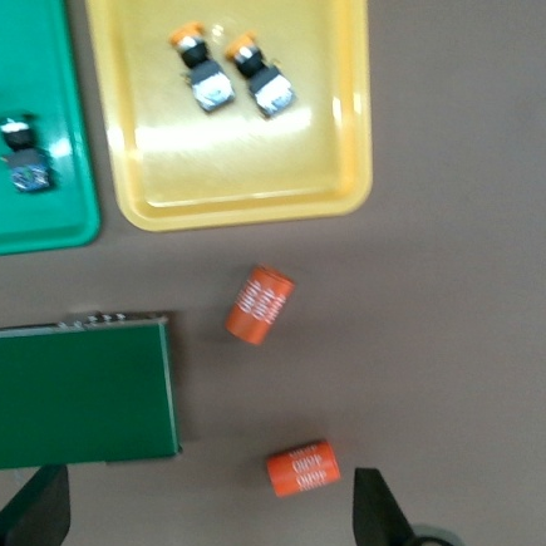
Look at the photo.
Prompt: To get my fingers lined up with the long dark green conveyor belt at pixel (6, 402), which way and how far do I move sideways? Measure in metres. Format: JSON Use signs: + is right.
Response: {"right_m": -0.237}

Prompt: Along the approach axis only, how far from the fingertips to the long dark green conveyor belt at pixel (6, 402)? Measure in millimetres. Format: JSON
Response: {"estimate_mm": 335}

